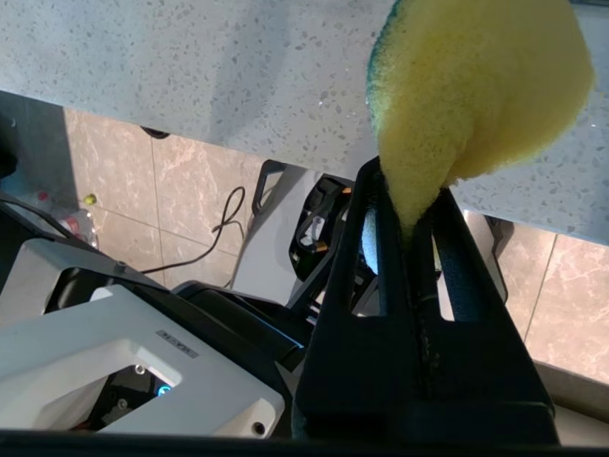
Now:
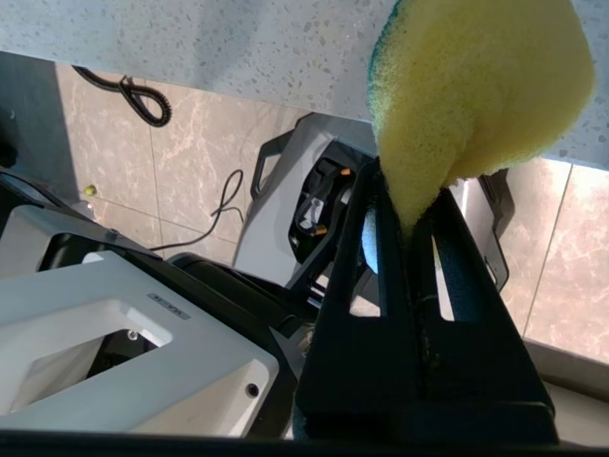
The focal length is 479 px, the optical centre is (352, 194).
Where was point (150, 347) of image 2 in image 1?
[157, 384]
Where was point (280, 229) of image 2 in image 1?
[281, 245]
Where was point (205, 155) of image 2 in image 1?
[206, 168]
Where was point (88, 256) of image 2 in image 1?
[97, 292]
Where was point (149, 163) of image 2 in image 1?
[150, 174]
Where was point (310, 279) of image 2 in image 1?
[310, 298]
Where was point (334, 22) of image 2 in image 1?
[351, 93]
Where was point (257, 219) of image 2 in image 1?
[258, 234]
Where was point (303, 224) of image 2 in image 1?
[303, 240]
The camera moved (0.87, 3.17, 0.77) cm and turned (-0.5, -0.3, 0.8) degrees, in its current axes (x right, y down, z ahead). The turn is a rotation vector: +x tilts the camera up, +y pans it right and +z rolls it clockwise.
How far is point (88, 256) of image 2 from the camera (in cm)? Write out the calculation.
Same point in image 1: (97, 292)
Lens distortion: small
Without the rotation = (97, 292) rotated by (0.5, 0.3, -0.8) degrees = (102, 291)
Shift in y = 291 - 256 = 35 px
Pixels from centre = 291 - 194 = 97 px
Depth = (focal length * move down - pixels from centre * move ahead) / shift = (479 * 3.17 - 97 * 0.77) / 35 = (1518.43 - 74.69) / 35 = 1443.74 / 35 = 41.2 cm
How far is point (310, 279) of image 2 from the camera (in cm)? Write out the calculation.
Same point in image 1: (310, 298)
Lens distortion: small
Without the rotation = (310, 298) rotated by (0.5, 0.3, -0.8) degrees = (314, 294)
Shift in y = 294 - 279 = 15 px
Pixels from centre = 294 - 194 = 100 px
Depth = (focal length * move down - pixels from centre * move ahead) / shift = (479 * 3.17 - 100 * 0.77) / 15 = (1518.43 - 77) / 15 = 1441.43 / 15 = 96.1 cm
